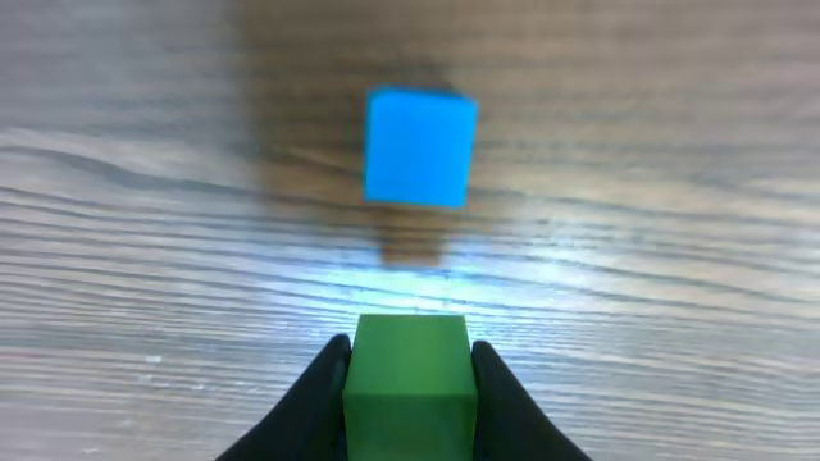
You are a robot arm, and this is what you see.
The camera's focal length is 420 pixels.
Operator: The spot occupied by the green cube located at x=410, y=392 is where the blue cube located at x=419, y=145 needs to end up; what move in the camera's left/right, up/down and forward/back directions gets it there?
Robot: left by 0.2 cm, down by 5.3 cm and back by 2.8 cm
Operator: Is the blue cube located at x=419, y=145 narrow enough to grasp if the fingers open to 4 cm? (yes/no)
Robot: yes
